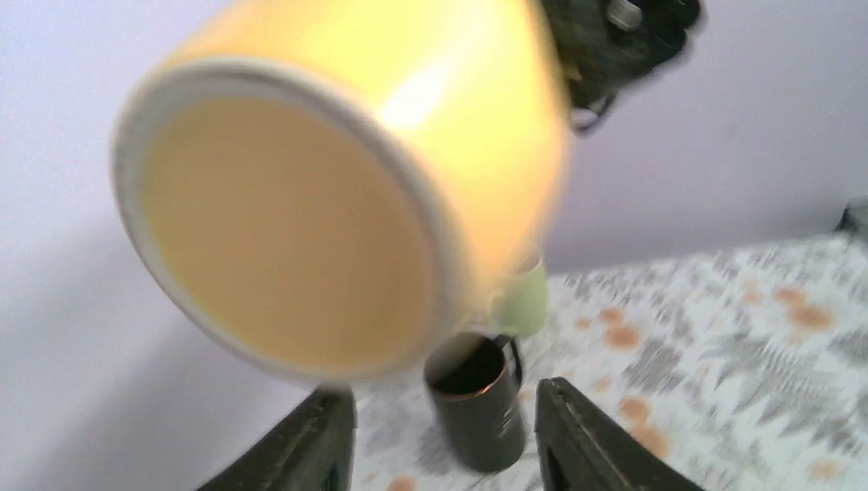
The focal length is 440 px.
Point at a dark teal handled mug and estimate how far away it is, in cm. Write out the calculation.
Pixel: (465, 398)
Edges: (434, 404), (516, 400)
Size in the image = sqrt((516 - 434)^2 + (404 - 400)^2) = 82 px
Real size ≈ 7.6 cm
Distance from the camera = focal length * real size / size in the image = 440 * 7.6 / 82 = 40.8 cm
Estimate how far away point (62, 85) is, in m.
0.335
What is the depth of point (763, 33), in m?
0.540
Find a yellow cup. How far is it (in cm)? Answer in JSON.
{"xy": [342, 138], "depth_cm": 4.7}
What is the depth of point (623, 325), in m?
0.551
